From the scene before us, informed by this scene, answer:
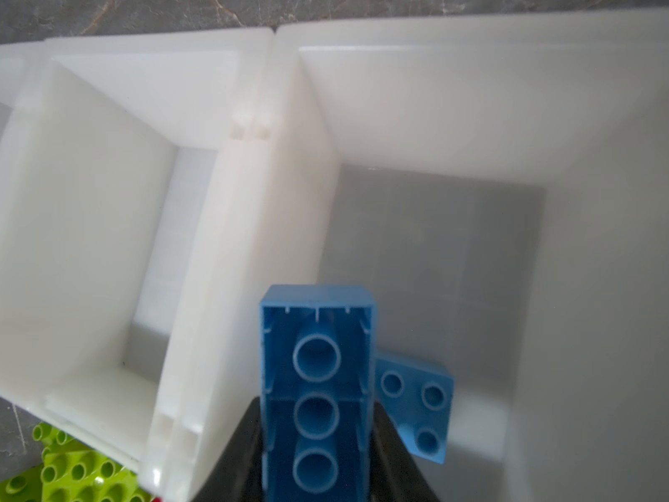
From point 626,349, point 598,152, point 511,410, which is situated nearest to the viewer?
point 626,349

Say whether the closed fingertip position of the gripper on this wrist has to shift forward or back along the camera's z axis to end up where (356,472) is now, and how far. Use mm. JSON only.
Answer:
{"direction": "back", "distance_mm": 17}

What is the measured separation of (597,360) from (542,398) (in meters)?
0.033

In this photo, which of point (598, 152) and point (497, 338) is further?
point (497, 338)

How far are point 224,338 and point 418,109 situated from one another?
0.096m

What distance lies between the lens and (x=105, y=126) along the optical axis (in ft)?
0.474

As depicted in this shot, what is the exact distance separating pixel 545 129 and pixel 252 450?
128mm

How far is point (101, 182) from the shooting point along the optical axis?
0.482 feet

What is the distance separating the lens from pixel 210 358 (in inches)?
3.10

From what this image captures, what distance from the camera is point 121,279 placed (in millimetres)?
169

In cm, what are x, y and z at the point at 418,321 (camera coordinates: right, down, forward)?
(4.0, 3.2, 14.0)

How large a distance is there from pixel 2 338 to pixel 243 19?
8.82 inches

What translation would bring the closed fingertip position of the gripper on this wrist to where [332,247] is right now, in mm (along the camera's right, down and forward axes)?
(5, -52, 59)

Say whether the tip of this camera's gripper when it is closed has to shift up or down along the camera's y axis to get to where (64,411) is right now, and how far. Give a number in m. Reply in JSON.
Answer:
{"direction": "down", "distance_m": 0.025}

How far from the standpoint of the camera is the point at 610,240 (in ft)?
0.283

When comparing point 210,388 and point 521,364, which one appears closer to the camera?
point 210,388

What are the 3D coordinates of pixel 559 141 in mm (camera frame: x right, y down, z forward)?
(77, -35, 101)

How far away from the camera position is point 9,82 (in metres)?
0.145

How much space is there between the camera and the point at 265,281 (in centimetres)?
9.5

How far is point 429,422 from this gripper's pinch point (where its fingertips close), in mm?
52

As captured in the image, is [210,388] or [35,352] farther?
[35,352]

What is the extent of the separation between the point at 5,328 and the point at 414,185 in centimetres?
20.2

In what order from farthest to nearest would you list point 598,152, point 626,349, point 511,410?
point 511,410 > point 598,152 > point 626,349

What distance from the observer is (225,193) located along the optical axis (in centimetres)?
8.5

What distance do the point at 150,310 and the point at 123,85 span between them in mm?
123

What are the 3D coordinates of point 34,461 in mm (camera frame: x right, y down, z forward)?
(-215, 142, 189)

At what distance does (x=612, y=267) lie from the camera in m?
0.084
